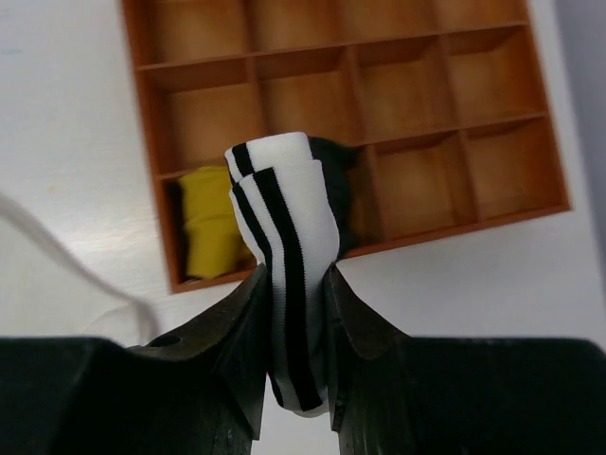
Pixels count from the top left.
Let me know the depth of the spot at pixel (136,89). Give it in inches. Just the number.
10.6
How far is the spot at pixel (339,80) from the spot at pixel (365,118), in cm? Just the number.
5.5
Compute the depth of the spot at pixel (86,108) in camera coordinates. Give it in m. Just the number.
0.315
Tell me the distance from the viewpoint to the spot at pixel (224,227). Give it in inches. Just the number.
10.9
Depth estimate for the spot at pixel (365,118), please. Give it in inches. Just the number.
12.4
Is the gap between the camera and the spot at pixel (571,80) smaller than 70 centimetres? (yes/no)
yes
